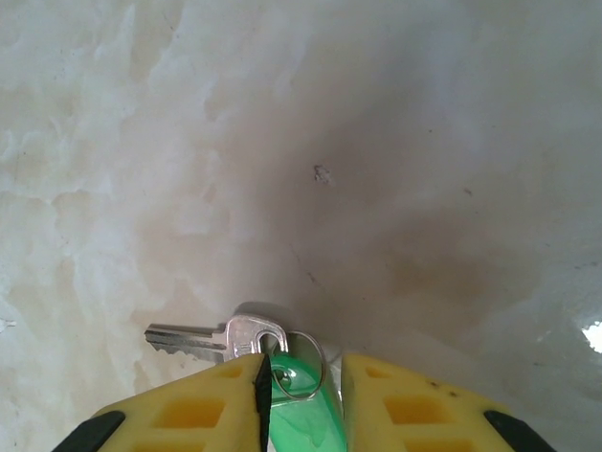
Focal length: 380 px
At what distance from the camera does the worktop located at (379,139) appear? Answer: 3.5 inches
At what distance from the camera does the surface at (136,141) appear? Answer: 4.5 inches
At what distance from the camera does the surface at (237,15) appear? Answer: 3.8 inches
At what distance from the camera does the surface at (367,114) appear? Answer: 3.5 inches
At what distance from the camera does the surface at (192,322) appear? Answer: 4.6 inches
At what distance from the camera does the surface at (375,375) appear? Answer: 3.1 inches
